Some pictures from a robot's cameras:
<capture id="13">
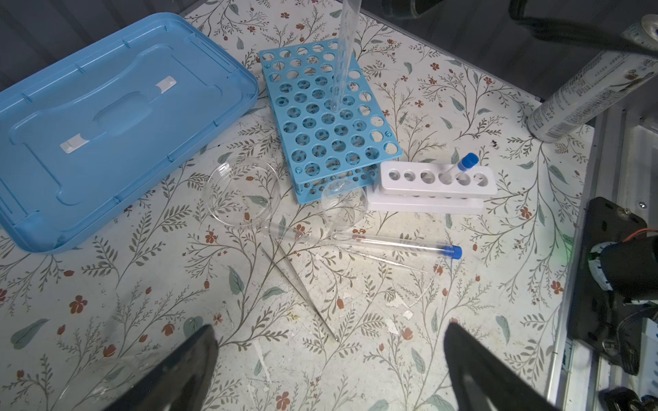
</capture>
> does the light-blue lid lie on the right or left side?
left
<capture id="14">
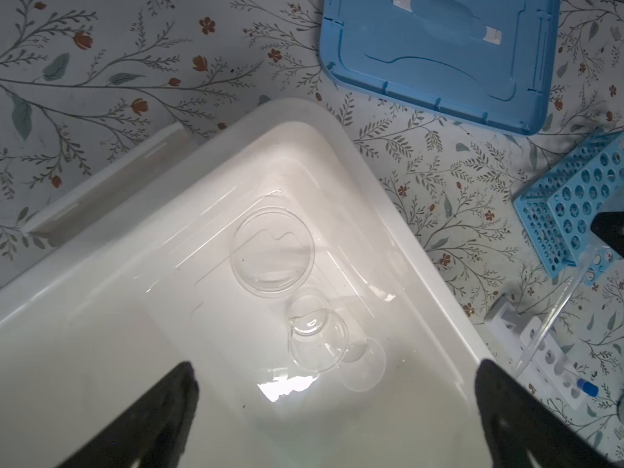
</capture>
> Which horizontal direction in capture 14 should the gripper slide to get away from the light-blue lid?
left
